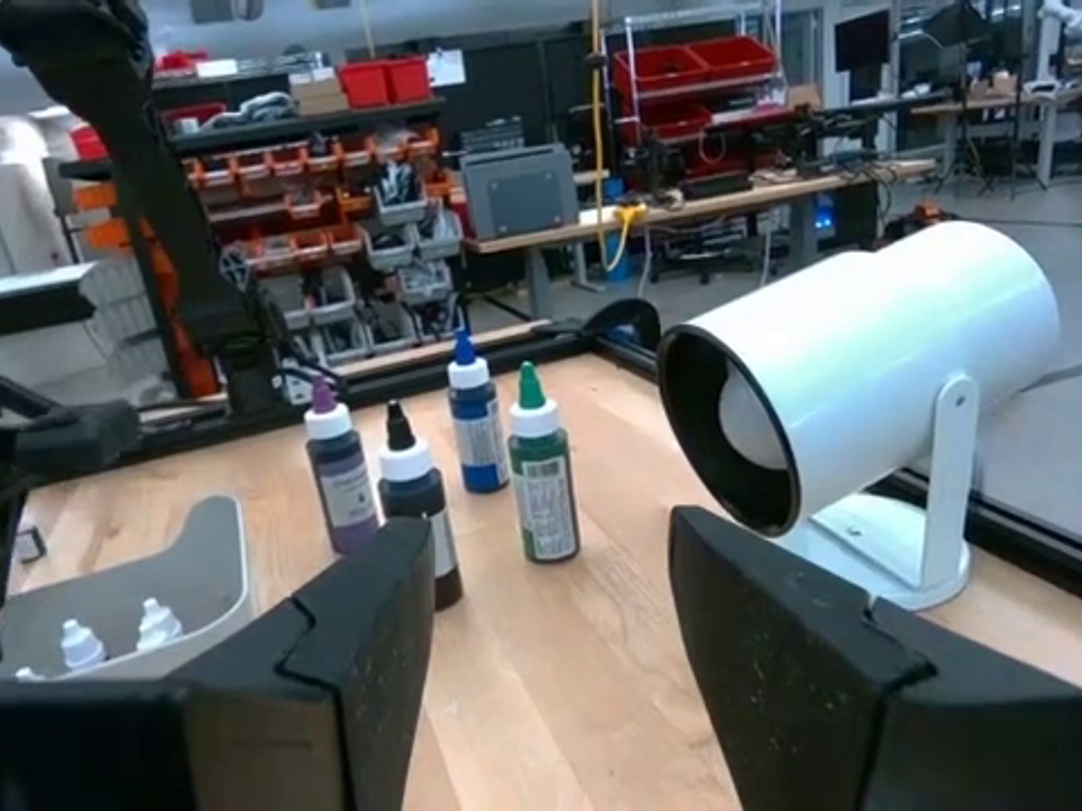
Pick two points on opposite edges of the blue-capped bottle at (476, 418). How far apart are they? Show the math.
Physical size ≈ 12.0 cm
Endpoints: (461, 329), (489, 491)
Size in pixels = sqrt((489 - 461)^2 + (491 - 329)^2) = 164 px
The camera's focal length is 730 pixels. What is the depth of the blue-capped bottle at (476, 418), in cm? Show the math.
Distance = focal length * physical size / size in pixels = 730 * 12.0 / 164 = 53.4 cm
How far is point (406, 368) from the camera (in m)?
0.813
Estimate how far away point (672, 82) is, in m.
3.257
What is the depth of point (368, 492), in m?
0.481
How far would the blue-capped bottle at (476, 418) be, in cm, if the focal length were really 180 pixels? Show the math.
Distance = focal length * physical size / size in pixels = 180 * 12.0 / 164 = 13.2 cm
